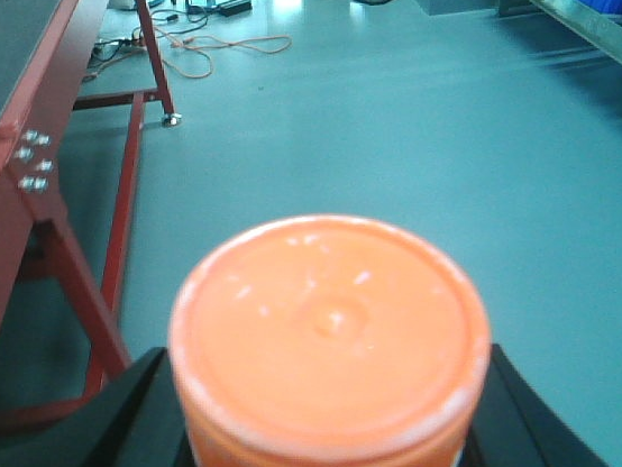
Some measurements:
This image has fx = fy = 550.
1. Give me the depth of the point at (173, 40). Roughly is fine.
9 ft
2. Point to the orange can. Don't guess: give "n/a" if it isn't shown.
(329, 317)
